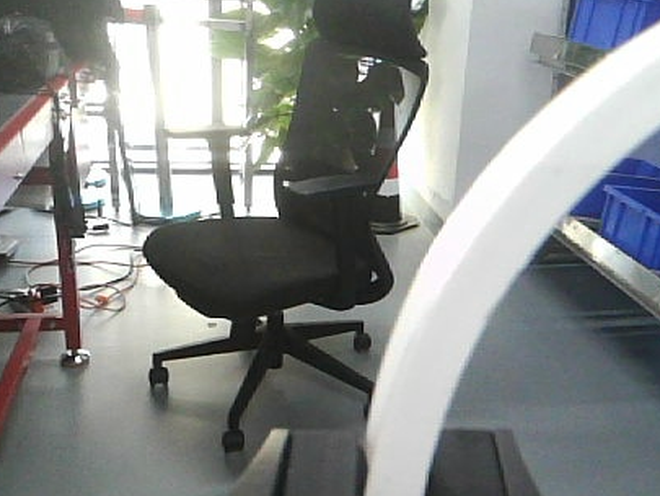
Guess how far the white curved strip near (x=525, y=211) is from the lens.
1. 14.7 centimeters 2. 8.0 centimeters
2. 8.0 centimeters

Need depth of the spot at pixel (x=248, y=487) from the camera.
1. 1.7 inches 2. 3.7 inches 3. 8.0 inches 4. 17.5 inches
2. 3.7 inches

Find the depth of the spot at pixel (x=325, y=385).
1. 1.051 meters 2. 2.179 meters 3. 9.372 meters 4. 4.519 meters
2. 2.179 meters

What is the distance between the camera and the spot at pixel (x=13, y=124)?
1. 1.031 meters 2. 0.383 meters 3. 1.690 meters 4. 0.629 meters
3. 1.690 meters

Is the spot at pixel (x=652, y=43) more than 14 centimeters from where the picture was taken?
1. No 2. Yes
1. No

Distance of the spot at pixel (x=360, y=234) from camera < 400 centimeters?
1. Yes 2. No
1. Yes

